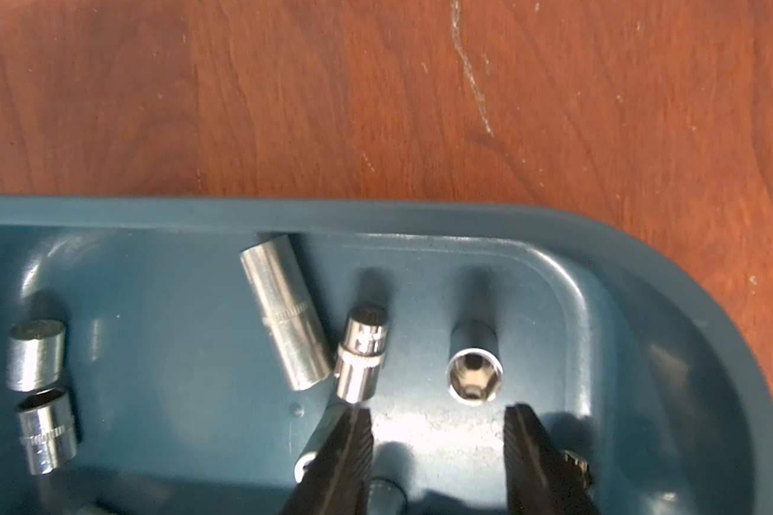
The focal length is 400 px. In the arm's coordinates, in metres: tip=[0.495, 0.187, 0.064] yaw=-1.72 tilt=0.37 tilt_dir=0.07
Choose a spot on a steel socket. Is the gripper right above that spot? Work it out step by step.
Steel socket: at (473, 367)
Spot straight below the gripper: (456, 357)
Gap right in the picture ≈ 0.006 m
Gap up in the picture ≈ -0.003 m
Picture right, in the arm's axes = (cos(yaw), sin(yaw)) = (cos(-1.72), sin(-1.72)) = (-0.149, -0.989)
Picture up, in the arm's axes = (-sin(yaw), cos(yaw)) = (0.989, -0.149)
Move = gap right × picture right + gap up × picture up = 0.006 × (-0.149, -0.989) + (-0.003) × (0.989, -0.149) = (-0.004, -0.005) m
New position = tip + move = (0.495, 0.187) + (-0.004, -0.005) = (0.491, 0.182) m
Distance to move = √((-0.004)² + (-0.005)²) = 0.006 m
Lined up (within 0.02 m)? 0.006 < 0.02, so yes
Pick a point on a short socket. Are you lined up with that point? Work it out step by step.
Short socket: at (47, 424)
Spot straight below the gripper: (456, 357)
Gap right in the picture ≈ -0.157 m
Gap up in the picture ≈ -0.035 m
Picture right, in the arm's axes = (cos(yaw), sin(yaw)) = (cos(-1.72), sin(-1.72)) = (-0.149, -0.989)
Picture up, in the arm's axes = (-sin(yaw), cos(yaw)) = (0.989, -0.149)
Move = gap right × picture right + gap up × picture up = -0.157 × (-0.149, -0.989) + (-0.035) × (0.989, -0.149) = (-0.011, 0.160) m
New position = tip + move = (0.495, 0.187) + (-0.011, 0.160) = (0.484, 0.347) m
Distance to move = √((-0.011)² + 0.160²) = 0.160 m
Lined up (within 0.02 m)? 0.160 ≥ 0.02, so no
